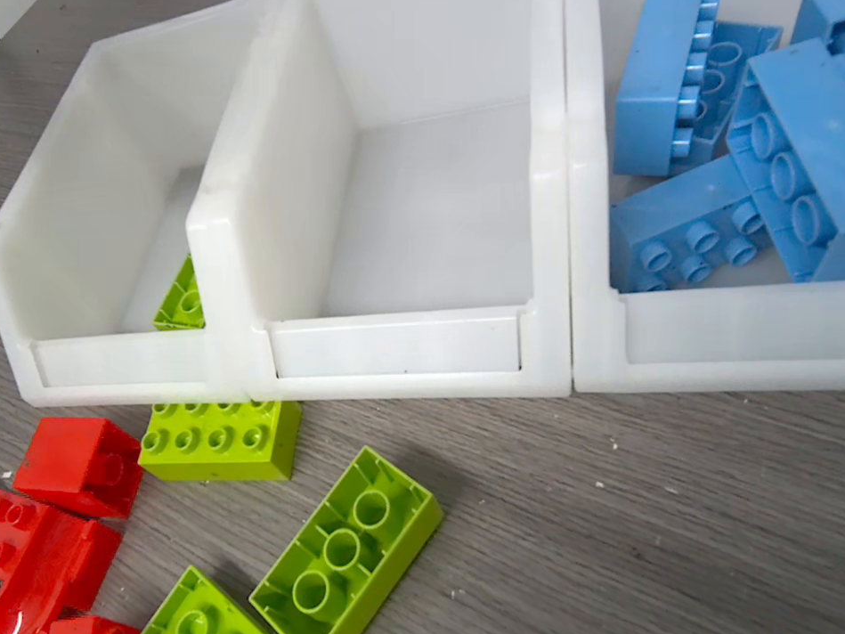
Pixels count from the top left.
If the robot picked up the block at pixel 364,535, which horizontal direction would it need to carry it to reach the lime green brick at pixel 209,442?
Left.
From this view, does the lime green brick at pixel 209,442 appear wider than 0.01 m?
Yes.
